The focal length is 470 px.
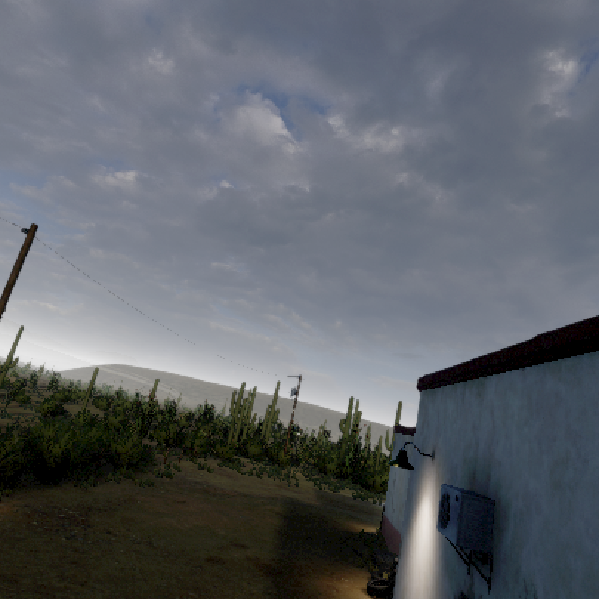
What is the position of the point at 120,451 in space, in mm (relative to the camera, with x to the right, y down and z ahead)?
(-8317, 6974, 22076)

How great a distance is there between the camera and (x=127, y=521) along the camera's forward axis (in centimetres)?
1368

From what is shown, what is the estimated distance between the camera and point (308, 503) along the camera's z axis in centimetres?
2490

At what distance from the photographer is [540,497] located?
4.68 metres

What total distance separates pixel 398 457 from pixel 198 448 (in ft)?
85.9

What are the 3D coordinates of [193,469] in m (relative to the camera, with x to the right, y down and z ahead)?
(-6.21, 9.70, 27.76)

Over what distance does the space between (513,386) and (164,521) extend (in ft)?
39.9

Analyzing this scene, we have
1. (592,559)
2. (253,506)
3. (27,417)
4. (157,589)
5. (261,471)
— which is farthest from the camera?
(27,417)

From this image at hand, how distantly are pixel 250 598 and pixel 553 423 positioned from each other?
830 cm

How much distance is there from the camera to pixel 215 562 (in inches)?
467

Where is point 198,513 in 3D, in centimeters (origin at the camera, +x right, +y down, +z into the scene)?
(-341, 711, 1625)

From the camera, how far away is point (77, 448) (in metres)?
17.0

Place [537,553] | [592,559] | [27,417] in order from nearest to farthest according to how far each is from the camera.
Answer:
[592,559] → [537,553] → [27,417]

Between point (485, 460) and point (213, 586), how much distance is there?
709 centimetres

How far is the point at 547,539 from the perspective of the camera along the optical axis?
4.43 meters

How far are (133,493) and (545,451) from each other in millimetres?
16523

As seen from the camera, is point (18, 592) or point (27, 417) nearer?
point (18, 592)

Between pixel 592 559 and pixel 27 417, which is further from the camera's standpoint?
pixel 27 417

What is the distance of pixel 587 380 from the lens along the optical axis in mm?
4216

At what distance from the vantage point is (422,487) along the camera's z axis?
8821 mm

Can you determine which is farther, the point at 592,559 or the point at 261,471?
the point at 261,471

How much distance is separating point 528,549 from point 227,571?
8754 mm

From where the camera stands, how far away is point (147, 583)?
31.5 feet
